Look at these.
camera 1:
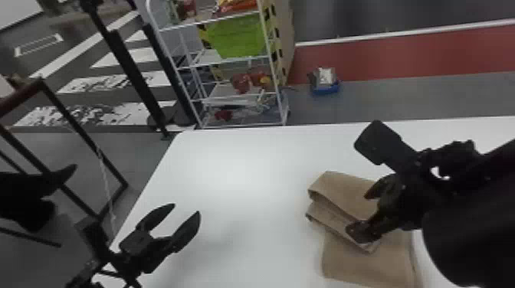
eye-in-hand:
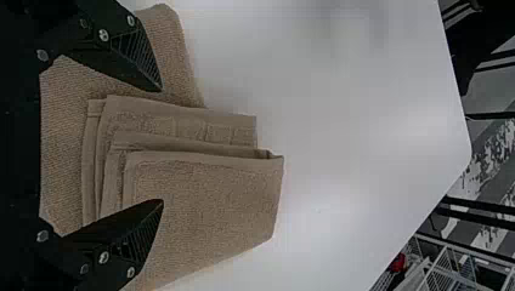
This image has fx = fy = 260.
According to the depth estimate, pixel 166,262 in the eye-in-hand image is 25.4cm from the camera.
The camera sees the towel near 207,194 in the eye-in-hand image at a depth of 26.6cm.
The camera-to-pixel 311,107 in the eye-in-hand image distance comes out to 36.9cm.
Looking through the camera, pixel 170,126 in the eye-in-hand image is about 25.5cm away.
